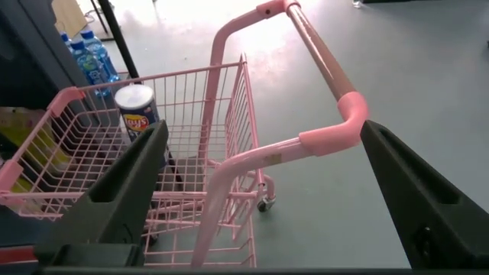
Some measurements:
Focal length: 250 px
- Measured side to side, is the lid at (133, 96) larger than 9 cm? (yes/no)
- No
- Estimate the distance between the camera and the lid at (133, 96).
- The camera is 45.5 cm from the lid at (133, 96).
